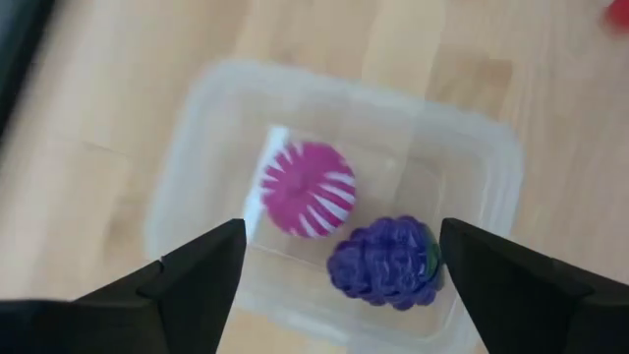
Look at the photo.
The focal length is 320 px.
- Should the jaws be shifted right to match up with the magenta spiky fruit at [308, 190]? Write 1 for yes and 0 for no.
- 0
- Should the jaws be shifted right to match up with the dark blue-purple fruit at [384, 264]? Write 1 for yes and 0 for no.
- 1
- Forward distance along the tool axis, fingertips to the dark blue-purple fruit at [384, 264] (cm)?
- 4 cm
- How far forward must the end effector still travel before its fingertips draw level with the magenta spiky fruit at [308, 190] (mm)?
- 64 mm
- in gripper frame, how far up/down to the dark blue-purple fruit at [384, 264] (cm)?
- 4 cm down
